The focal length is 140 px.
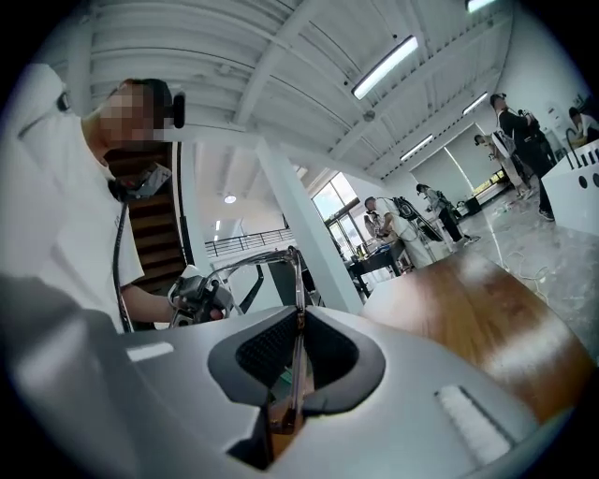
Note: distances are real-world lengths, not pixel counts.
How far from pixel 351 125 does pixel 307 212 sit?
2.152 m

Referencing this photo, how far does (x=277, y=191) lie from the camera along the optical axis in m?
1.423

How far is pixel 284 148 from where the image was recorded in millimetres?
1853

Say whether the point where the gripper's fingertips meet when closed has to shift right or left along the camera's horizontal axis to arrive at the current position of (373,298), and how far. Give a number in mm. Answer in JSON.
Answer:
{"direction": "right", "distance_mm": 400}

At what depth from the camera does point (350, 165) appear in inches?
123.75

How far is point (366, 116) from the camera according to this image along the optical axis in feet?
5.228

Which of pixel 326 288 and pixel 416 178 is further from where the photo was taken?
pixel 416 178

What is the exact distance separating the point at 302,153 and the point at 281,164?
0.937 metres

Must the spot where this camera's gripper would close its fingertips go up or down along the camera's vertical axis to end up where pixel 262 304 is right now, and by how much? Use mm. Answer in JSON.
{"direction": "down", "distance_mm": 538}

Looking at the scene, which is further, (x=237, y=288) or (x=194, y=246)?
(x=237, y=288)

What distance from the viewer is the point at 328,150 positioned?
8.386 ft

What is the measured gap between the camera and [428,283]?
1.567 feet

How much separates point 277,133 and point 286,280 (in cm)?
197.1

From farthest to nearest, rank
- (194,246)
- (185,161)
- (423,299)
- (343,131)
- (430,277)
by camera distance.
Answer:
1. (343,131)
2. (185,161)
3. (194,246)
4. (430,277)
5. (423,299)

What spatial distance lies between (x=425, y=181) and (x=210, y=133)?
5.820 m

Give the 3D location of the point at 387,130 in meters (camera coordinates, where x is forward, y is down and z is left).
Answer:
(2.405, -2.350, -1.911)

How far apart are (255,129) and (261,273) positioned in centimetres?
171.9

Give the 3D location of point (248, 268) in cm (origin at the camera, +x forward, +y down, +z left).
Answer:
(122.4, 29.9, 47.7)

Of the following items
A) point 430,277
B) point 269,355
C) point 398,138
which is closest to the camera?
point 269,355

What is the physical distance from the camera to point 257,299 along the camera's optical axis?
1133mm

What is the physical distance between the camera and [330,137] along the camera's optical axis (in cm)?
223.3

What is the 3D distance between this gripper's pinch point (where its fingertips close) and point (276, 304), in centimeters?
122.0

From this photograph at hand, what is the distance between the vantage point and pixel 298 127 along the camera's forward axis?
1.846 metres

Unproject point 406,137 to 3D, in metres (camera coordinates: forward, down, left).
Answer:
(2.758, -2.607, -2.801)

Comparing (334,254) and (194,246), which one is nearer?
(194,246)

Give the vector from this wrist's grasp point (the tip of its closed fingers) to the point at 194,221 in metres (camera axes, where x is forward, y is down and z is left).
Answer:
(0.777, -0.162, 0.770)

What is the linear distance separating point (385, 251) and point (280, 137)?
200.4 cm
